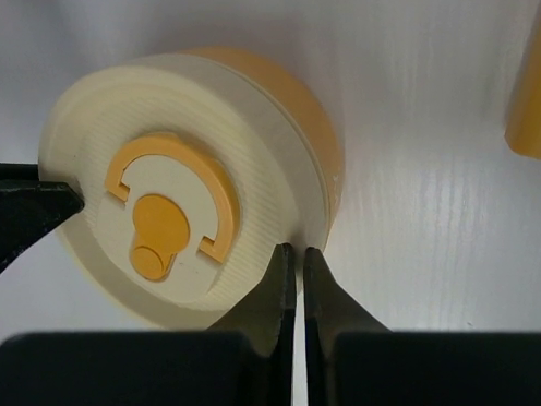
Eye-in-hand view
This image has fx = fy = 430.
more remote of pixel (116, 295) and pixel (155, 175)	Pixel (116, 295)
closer one (pixel (502, 47), pixel (338, 100))	Pixel (502, 47)
pixel (81, 20) depth	8.4 in
pixel (295, 136) depth	5.8 in
depth to pixel (367, 146)	7.5 in
estimated 3D distance, pixel (81, 20) to pixel (367, 146)	6.0 in
line length pixel (116, 295) to pixel (155, 175)	2.5 in
